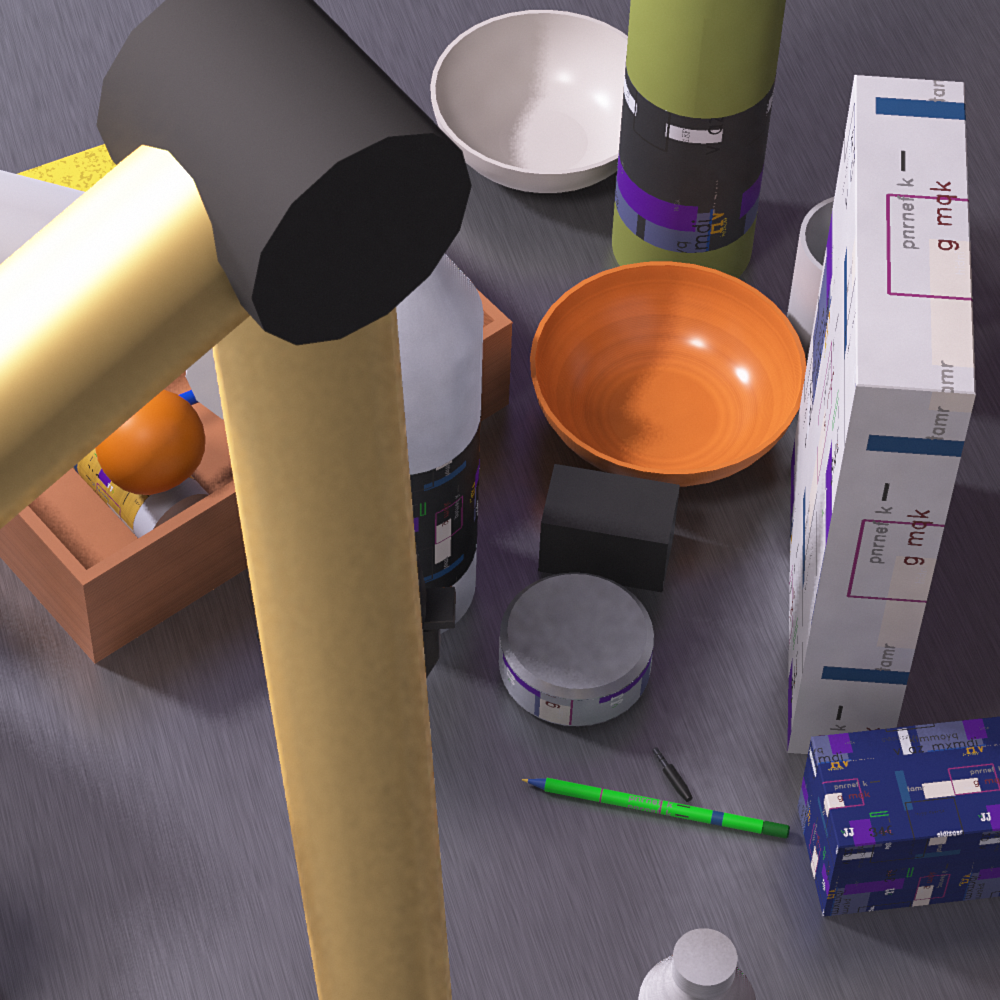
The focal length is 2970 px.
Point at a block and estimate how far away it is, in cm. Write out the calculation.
Location: (608, 527)
Edges: (542, 517), (672, 538)
Size in the image = sqrt((672 - 542)^2 + (538 - 517)^2) = 132 px
True size ≈ 7.4 cm
Depth = focal length * true size / size in the image = 2970 * 7.4 / 132 = 166.5 cm
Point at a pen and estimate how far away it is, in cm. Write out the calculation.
Location: (661, 807)
Edges: (522, 779), (788, 832)
Size in the image = sqrt((788 - 522)^2 + (832 - 779)^2) = 271 px
True size ≈ 14.6 cm
Depth = focal length * true size / size in the image = 2970 * 14.6 / 271 = 160.0 cm
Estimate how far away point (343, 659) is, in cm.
100.5
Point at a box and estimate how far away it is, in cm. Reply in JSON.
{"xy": [880, 407], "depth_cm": 138.9}
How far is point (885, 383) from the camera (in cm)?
137.9
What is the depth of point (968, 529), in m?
1.73
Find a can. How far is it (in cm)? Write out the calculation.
Location: (575, 649)
Edges: (499, 649), (652, 649)
Size in the image = 652 - 499 = 153 px
True size ≈ 8.4 cm
Depth = focal length * true size / size in the image = 2970 * 8.4 / 153 = 163.1 cm
